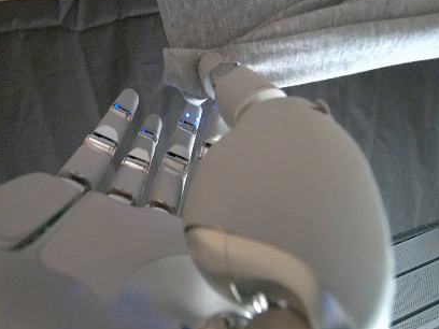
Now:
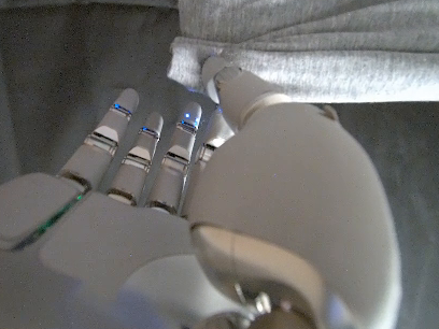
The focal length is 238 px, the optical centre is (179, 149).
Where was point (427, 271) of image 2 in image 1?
[370, 159]
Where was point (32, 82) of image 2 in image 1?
[101, 67]
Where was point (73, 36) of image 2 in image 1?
[118, 37]
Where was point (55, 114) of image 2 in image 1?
[115, 83]
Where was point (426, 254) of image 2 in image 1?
[368, 146]
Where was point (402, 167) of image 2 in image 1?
[341, 86]
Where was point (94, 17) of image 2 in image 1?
[128, 25]
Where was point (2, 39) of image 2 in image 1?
[84, 46]
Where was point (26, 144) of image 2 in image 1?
[102, 102]
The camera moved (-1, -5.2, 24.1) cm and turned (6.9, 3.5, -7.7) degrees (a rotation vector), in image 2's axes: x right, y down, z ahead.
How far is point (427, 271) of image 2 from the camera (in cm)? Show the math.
In image 1: (370, 159)
Lens distortion: small, but non-square pixels can throw off triangulation
Depth by eye ≈ 52.4 cm
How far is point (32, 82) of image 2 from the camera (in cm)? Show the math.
In image 1: (101, 67)
Lens distortion: small, but non-square pixels can throw off triangulation
Depth by eye ≈ 27.3 cm
